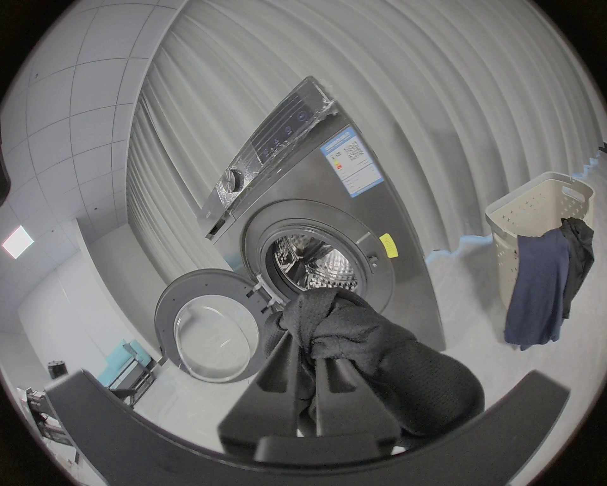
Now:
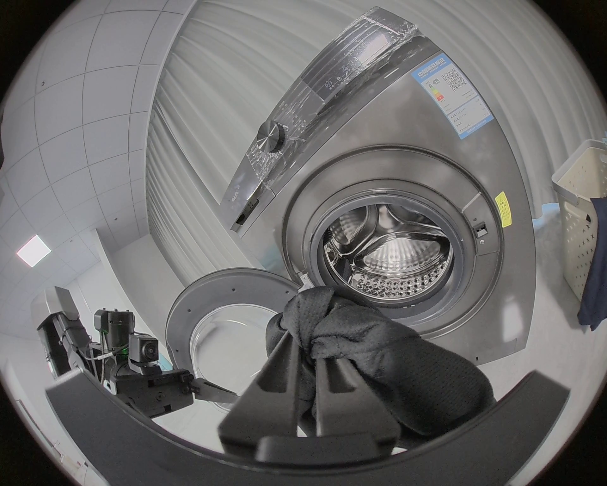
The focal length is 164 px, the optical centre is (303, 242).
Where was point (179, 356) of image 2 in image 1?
[165, 335]
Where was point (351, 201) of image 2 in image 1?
[284, 230]
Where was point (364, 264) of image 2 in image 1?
[317, 266]
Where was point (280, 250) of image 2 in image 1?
[241, 256]
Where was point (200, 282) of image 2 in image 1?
[182, 278]
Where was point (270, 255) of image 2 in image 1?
[235, 259]
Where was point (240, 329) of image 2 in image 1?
[211, 313]
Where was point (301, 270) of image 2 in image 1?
[257, 272]
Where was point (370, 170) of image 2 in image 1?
[294, 212]
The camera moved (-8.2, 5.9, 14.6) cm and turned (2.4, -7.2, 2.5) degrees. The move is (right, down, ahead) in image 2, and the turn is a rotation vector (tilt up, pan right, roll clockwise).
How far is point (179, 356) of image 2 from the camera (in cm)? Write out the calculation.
In image 1: (165, 335)
Lens distortion: too large to triangulate
Estimated depth ≈ 31.4 cm
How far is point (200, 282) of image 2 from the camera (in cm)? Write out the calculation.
In image 1: (182, 278)
Lens distortion: too large to triangulate
Estimated depth ≈ 35.5 cm
